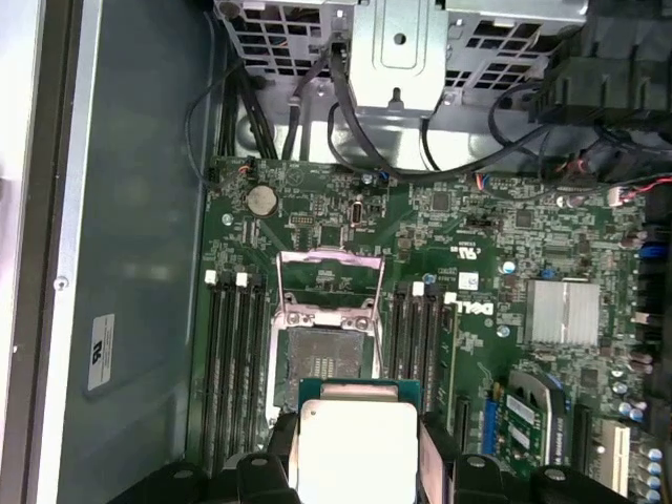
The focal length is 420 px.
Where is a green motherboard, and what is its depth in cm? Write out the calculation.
Location: (479, 268)
Edges: (195, 313), (633, 338)
Size in pixels = √((633 − 195)² + (338 − 313)²) = 439 px
Actual size ≈ 30.2 cm
Distance = focal length × actual size / size in pixels = 420 × 30.2 / 439 = 28.9 cm
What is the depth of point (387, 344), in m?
0.285
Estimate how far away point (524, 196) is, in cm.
28.8
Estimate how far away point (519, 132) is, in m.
0.304
